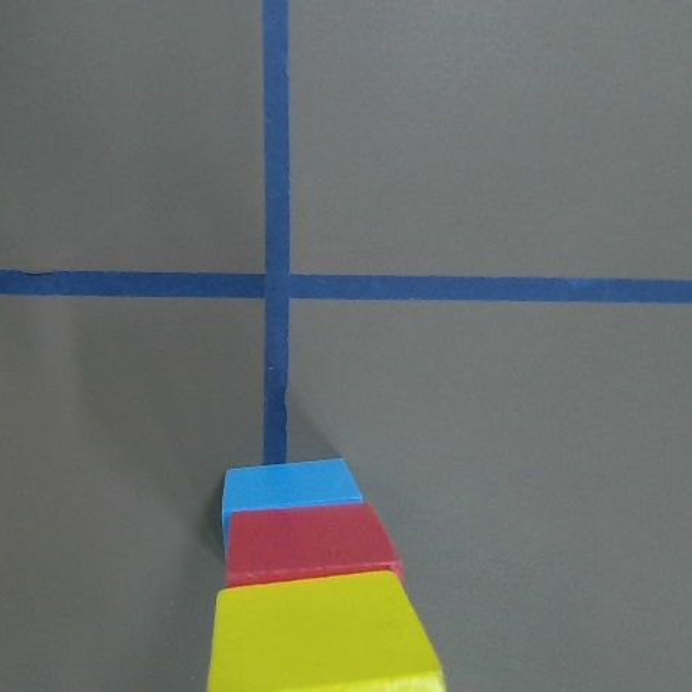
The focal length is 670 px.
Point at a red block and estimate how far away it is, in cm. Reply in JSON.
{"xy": [289, 544], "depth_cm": 20.6}
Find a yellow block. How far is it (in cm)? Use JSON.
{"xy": [346, 633], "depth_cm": 16.1}
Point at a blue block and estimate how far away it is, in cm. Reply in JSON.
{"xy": [302, 483], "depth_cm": 25.6}
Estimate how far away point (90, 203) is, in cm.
26.6
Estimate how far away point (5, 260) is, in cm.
26.6
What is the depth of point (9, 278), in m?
0.267
